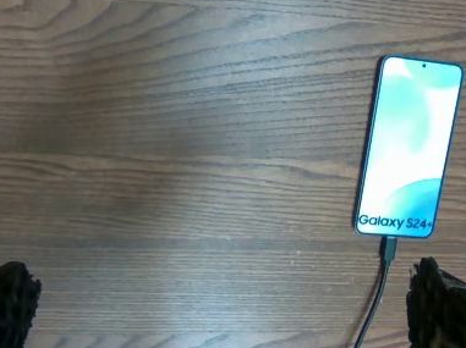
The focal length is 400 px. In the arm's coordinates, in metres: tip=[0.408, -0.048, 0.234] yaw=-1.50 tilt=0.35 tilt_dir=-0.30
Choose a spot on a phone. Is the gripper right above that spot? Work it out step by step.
Phone: pixel (417, 83)
Spot straight below the gripper: (188, 148)
Gap right in the picture ~ 0.193 m
Gap up in the picture ~ 0.055 m
Picture right, in the arm's axes = (cos(yaw), sin(yaw)) = (cos(-1.50), sin(-1.50)) = (0.071, -0.997)
Picture up, in the arm's axes = (-sin(yaw), cos(yaw)) = (0.997, 0.071)
Move = gap right * picture right + gap up * picture up = 0.193 * (0.071, -0.997) + 0.055 * (0.997, 0.071) = (0.069, -0.189) m
Goal = tip + move = (0.408, -0.048) + (0.069, -0.189) = (0.477, -0.237) m
Length of the move = sqrt(0.069**2 + (-0.189)**2) = 0.201 m
Lined up (within 0.02 m)? 0.201 >= 0.02, so no
